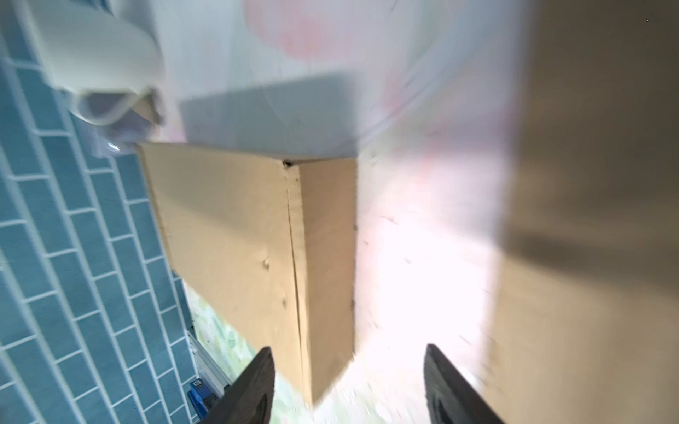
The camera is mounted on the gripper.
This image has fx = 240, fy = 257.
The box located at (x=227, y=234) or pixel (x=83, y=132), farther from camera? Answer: pixel (x=83, y=132)
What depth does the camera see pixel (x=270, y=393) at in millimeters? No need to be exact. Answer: 89
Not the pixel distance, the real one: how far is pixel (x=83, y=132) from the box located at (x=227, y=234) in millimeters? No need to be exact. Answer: 481
